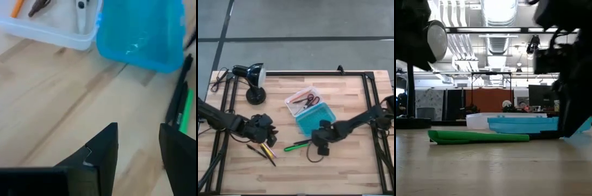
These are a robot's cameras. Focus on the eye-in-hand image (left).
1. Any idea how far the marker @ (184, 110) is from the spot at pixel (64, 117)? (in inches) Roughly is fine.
Looks like 7 in.
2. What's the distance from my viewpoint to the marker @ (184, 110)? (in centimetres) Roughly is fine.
Looks like 25 cm.
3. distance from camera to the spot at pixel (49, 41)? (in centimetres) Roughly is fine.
It's 28 cm away.
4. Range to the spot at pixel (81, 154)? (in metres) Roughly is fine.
I'd say 0.07 m.
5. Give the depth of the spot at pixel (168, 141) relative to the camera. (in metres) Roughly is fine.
I'd say 0.08 m.
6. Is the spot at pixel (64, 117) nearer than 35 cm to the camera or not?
yes
